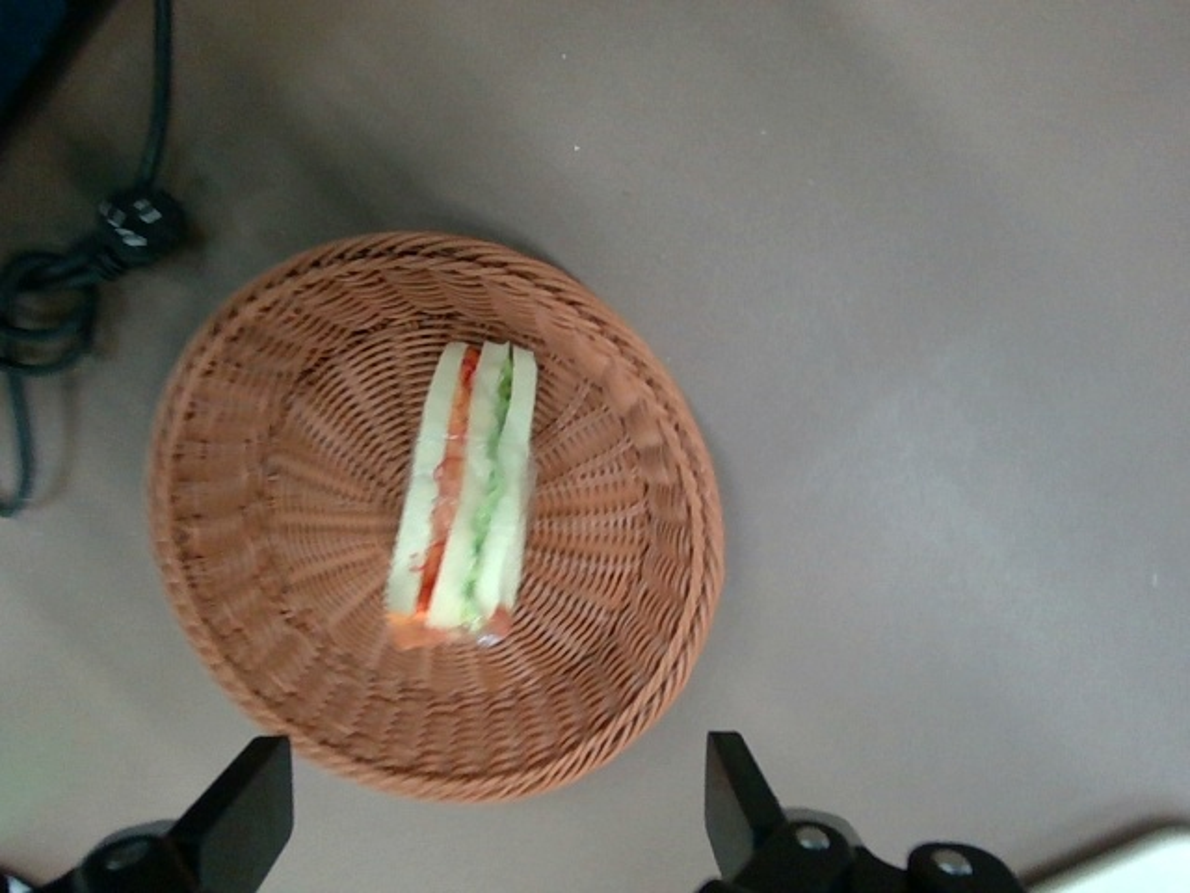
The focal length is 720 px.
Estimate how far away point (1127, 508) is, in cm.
36.7
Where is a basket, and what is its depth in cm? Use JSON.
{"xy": [261, 557], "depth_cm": 40.4}
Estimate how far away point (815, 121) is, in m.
0.344
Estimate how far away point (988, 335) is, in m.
0.356
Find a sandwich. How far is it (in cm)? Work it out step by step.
Location: (465, 501)
Edges: (408, 484), (526, 509)
Size in pixels = sqrt((526 - 408)**2 + (509 - 484)**2) = 121 px
True size ~ 5.1 cm
Distance from the camera = focal length * true size / size in pixels = 720 * 5.1 / 121 = 30.3 cm
